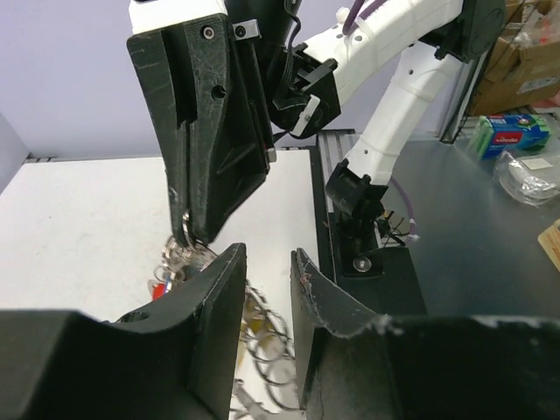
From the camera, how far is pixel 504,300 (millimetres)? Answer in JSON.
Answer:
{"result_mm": 535}
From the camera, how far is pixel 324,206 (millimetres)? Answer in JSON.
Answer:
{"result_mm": 692}
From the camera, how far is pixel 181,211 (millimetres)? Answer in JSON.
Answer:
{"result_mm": 181}
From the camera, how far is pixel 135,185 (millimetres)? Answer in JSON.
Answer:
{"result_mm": 763}
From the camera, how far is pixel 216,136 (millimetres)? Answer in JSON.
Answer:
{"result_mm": 186}
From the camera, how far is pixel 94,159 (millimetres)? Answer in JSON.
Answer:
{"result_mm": 832}
